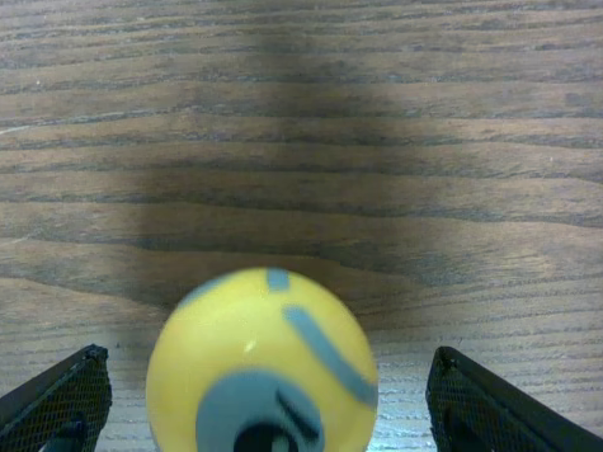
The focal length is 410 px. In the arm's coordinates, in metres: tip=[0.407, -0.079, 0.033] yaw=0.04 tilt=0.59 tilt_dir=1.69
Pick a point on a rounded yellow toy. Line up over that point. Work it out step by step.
Rounded yellow toy: at (263, 373)
Where the gripper would land: (258, 370)
Gap right in the image ≈ 0.002 m
Gap up in the image ≈ 0.002 m
Image right, in the arm's axes = (cos(yaw), sin(yaw)) = (cos(0.04), sin(0.04)) = (0.999, 0.040)
Image up, in the arm's axes = (-sin(yaw), cos(yaw)) = (-0.040, 0.999)
Move = gap right × image right + gap up × image up = 0.002 × (0.999, 0.040) + 0.002 × (-0.040, 0.999) = (0.002, 0.002) m
Target = tip + move = (0.407, -0.079) + (0.002, 0.002) = (0.409, -0.077) m
Distance to move = √(0.002² + 0.002²) = 0.003 m
Lined up before the move (within 0.02 m)? 0.003 < 0.02, so yes
